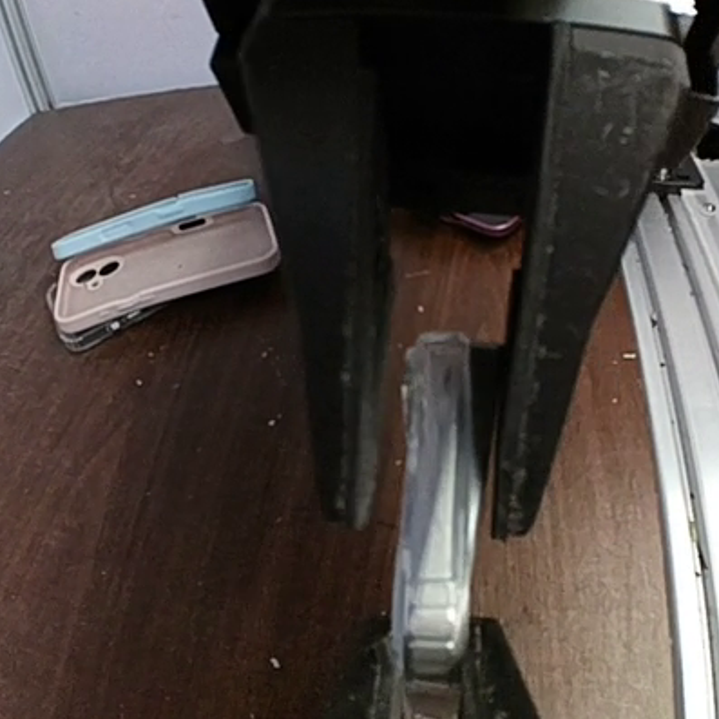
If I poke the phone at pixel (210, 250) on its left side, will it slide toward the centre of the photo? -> yes
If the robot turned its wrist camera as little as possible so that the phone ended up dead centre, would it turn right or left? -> left
